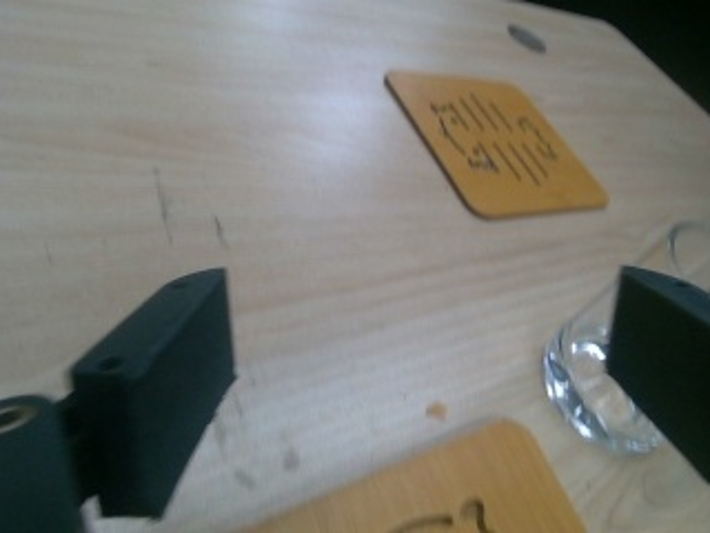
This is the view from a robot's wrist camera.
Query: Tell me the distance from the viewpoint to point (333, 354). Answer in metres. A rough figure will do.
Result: 0.20 m or so.
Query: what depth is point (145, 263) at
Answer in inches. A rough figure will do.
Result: 7 in, roughly.
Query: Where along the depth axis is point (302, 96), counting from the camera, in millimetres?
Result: The camera is 292 mm from point (302, 96).
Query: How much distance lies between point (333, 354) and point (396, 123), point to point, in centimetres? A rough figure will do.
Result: approx 18 cm
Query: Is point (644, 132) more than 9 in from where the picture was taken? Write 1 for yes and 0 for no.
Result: 1
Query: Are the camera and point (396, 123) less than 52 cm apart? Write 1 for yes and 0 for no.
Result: 1
